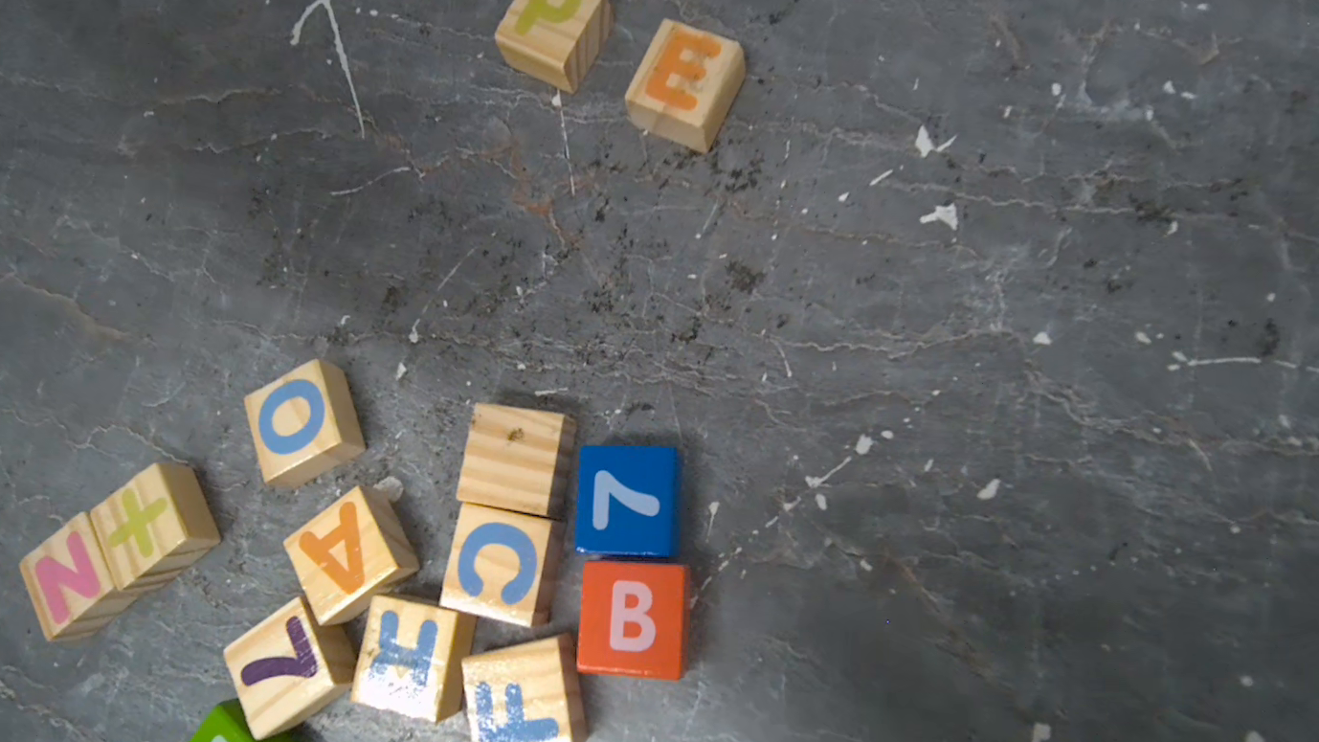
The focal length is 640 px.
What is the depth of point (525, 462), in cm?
19.4
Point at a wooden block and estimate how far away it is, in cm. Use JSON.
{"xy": [691, 75], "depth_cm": 20.8}
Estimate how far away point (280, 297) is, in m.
0.237
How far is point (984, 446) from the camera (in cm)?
18.7
